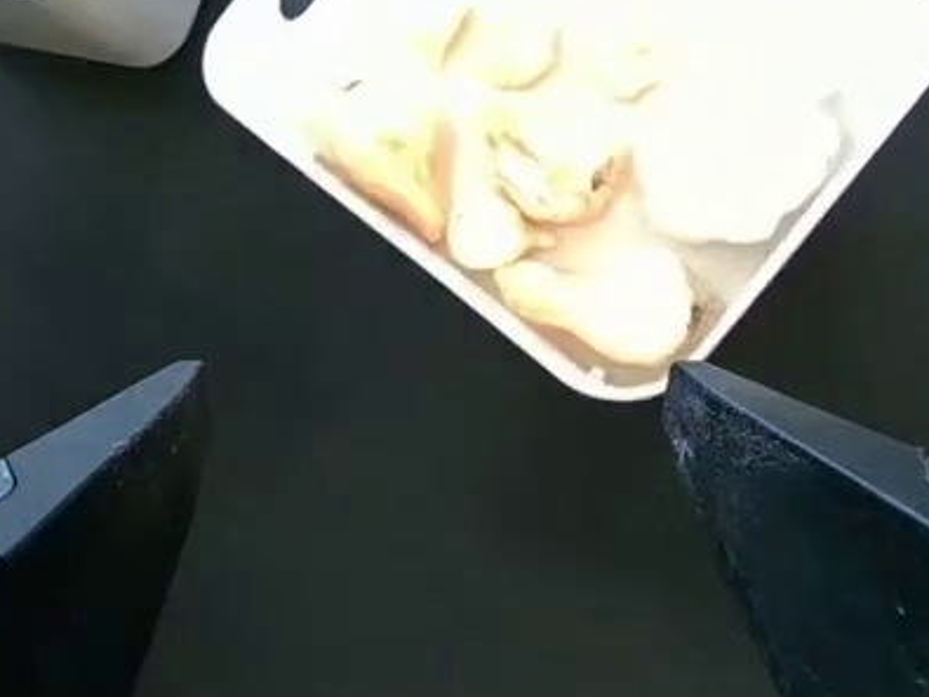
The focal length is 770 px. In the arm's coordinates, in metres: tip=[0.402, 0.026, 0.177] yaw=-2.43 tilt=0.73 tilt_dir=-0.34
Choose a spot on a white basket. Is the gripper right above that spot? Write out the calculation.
White basket: at (114, 15)
Spot straight below the gripper: (626, 452)
Error right in the image ~ -0.212 m
Error up in the image ~ 0.201 m
Image right, in the arm's axes = (cos(yaw), sin(yaw)) = (cos(-2.43), sin(-2.43)) = (-0.757, -0.653)
Image up, in the arm's axes = (-sin(yaw), cos(yaw)) = (0.653, -0.757)
Move = error right * image right + error up * image up = -0.212 * (-0.757, -0.653) + 0.201 * (0.653, -0.757) = (0.292, -0.014) m
Goal = tip + move = (0.402, 0.026) + (0.292, -0.014) = (0.694, 0.012) m
Distance to move = sqrt(0.292**2 + (-0.014)**2) = 0.292 m
Lined up (within 0.02 m)? 0.292 >= 0.02, so no
